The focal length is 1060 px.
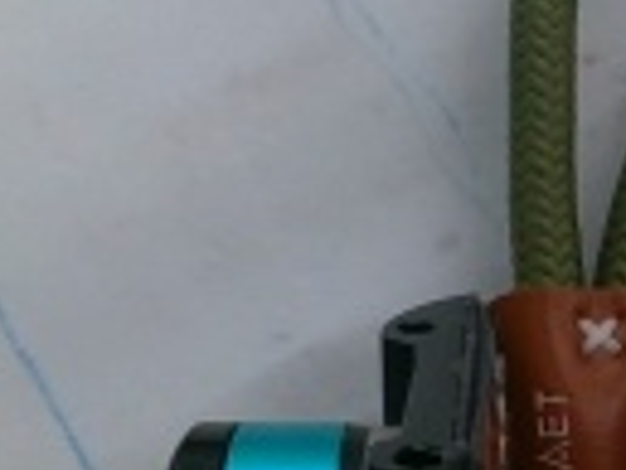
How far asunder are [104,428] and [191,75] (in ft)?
0.141

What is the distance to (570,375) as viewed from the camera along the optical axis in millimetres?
82

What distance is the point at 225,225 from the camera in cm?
12.6

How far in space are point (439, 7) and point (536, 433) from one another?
0.063 meters

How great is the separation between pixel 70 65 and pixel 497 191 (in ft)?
0.179

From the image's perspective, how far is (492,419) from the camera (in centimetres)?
8.3

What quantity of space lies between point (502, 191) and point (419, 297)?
16 millimetres

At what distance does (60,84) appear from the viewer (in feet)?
0.446

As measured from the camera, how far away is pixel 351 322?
119mm

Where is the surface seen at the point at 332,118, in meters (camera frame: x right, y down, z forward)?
(0.003, -0.013, 0.127)

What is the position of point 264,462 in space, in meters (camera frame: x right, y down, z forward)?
(-0.004, 0.018, 0.082)

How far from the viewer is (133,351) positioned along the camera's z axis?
0.124m

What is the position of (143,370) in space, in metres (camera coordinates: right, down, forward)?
(-0.019, 0.016, 0.123)

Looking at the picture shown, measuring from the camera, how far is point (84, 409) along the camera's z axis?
0.404ft

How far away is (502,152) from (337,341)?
2.9 cm

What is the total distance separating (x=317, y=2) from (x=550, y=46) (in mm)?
42

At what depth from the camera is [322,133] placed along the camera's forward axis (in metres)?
0.127

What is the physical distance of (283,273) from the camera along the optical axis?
0.123 metres
